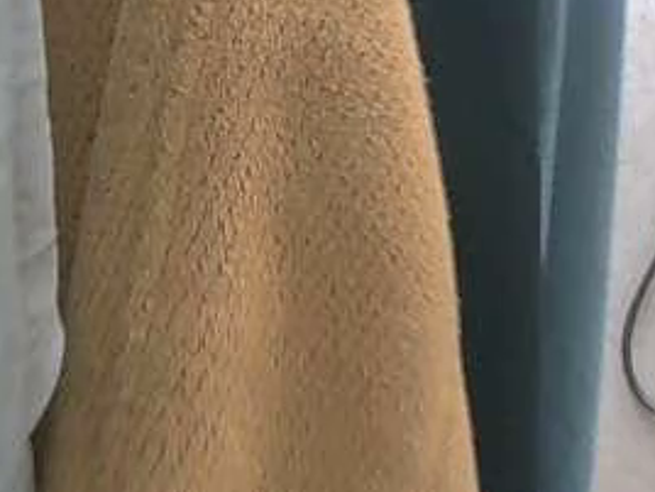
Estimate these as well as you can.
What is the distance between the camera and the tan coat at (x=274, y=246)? Around 25.0 cm.
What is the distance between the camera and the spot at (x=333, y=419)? Around 25.8 cm.
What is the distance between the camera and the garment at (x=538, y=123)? Around 38.4 cm.
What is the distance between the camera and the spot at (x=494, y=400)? Around 37.9 cm.
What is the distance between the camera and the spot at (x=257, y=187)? Around 24.6 cm.
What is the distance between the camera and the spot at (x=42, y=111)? Around 20.8 cm.
